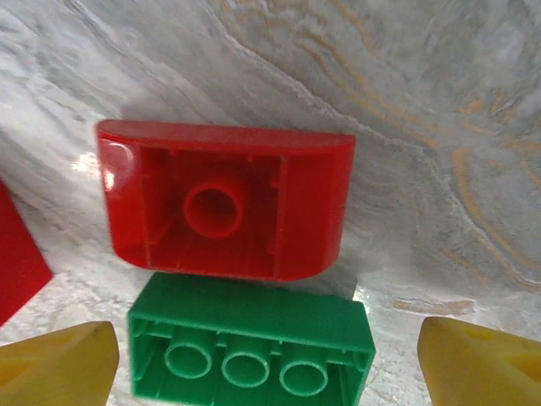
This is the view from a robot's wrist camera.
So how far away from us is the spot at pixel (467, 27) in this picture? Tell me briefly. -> Close to 81 mm.
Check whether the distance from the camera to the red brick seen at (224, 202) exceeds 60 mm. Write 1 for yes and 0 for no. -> 1
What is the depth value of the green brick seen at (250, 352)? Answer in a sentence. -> It's 94 mm away.
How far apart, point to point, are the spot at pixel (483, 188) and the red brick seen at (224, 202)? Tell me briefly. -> Roughly 69 mm in a straight line.
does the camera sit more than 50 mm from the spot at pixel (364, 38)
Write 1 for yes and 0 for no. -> 1
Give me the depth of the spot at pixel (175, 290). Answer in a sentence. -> The camera is 101 mm from the spot at pixel (175, 290).
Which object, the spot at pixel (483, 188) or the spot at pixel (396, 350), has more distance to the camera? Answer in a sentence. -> That would be the spot at pixel (396, 350).
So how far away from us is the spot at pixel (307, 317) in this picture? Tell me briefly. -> Roughly 100 mm.
